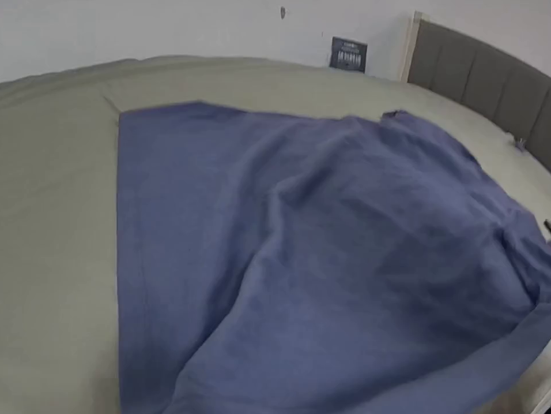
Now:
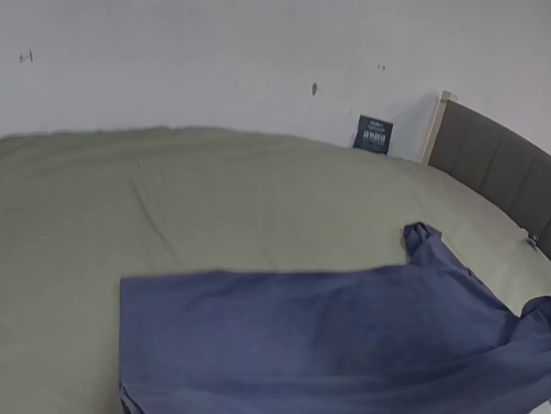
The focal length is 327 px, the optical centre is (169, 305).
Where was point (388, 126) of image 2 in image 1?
[362, 47]
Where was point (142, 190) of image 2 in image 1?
[113, 98]
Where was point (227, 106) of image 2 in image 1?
[196, 35]
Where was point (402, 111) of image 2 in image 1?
[376, 32]
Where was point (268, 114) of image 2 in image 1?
[238, 40]
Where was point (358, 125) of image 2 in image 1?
[332, 46]
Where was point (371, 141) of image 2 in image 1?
[346, 61]
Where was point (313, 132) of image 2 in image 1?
[286, 55]
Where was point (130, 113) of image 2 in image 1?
[99, 51]
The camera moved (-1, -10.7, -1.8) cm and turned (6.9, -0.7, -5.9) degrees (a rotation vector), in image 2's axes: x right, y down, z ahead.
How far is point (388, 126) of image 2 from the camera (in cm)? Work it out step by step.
Match in image 1: (362, 47)
Lens distortion: too large to triangulate
Estimated depth ≈ 99.9 cm
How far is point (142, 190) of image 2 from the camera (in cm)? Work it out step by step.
Match in image 1: (113, 98)
Lens distortion: too large to triangulate
Estimated depth ≈ 56.8 cm
